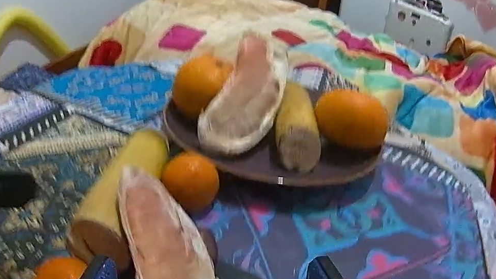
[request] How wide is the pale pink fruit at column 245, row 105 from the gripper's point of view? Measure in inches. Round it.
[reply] Best guess: 2 in.
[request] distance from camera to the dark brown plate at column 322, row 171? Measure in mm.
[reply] Estimated at 228 mm.
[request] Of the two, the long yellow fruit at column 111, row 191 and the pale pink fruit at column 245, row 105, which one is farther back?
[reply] The pale pink fruit is deeper.
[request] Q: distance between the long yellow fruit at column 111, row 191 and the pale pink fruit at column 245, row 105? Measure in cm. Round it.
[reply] I'd say 13 cm.
